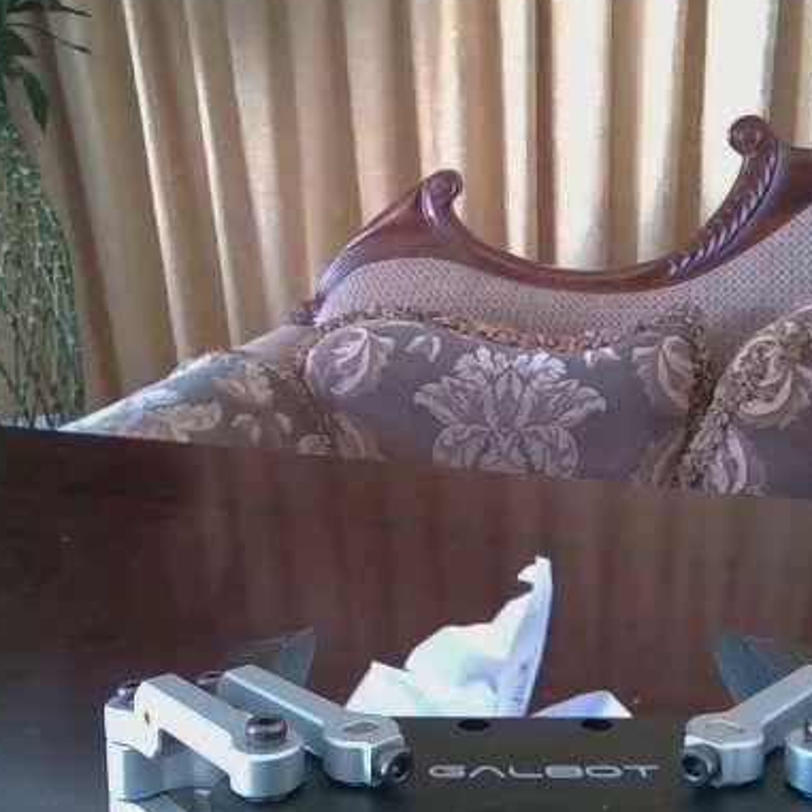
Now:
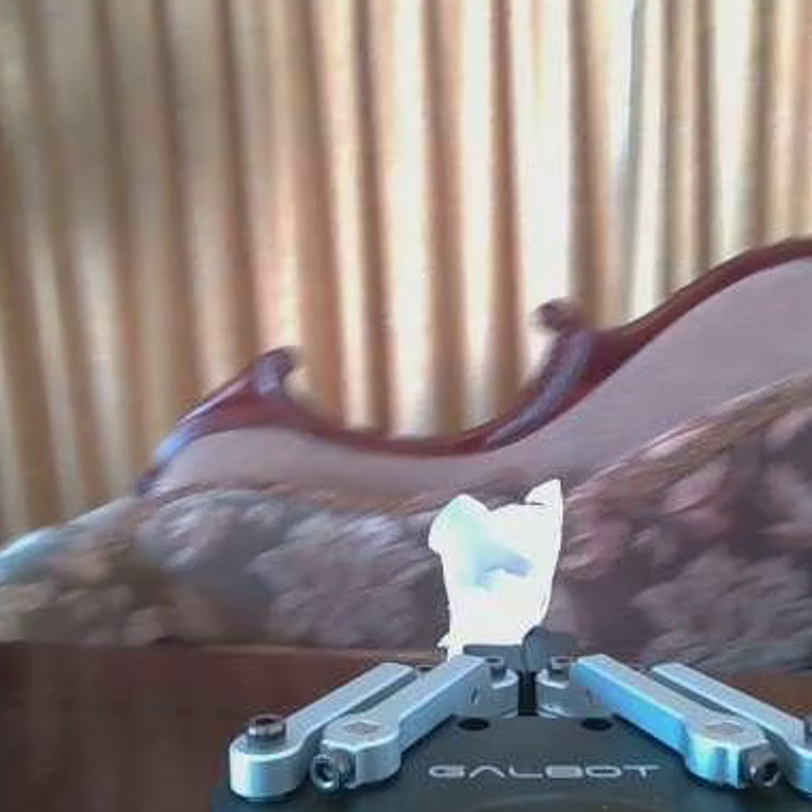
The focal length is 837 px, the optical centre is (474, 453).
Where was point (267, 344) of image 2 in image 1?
[427, 169]
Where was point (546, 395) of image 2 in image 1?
[733, 225]
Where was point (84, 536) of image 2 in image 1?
[250, 362]
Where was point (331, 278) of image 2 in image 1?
[495, 97]
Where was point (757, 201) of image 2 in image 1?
out of view
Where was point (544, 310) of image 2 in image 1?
[739, 127]
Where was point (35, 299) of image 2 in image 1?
[195, 123]
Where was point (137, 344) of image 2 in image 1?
[294, 170]
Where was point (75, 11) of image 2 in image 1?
out of view
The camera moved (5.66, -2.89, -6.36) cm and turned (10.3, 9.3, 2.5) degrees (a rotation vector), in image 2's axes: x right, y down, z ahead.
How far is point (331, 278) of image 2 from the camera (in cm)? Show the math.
Same point in image 1: (495, 97)
Lens distortion: small
With the camera's turn undone = (495, 97) rotated by (-10.3, -9.3, -2.5) degrees = (349, 264)
Disparity in x = 349 - 331 = 18 px
Pixels from centre = 349 - 474 = -125 px
Depth = (focal length * move right - pixels from centre * move ahead) / disparity = (837 * 5.66 - (-125) * (-6.36)) / 18 = (4737.42 - 795) / 18 = 3942.42 / 18 = 219.0 cm
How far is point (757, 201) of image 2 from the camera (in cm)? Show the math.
Same point in image 1: out of view, so can't triangulate
Depth by eye ≈ 204.7 cm
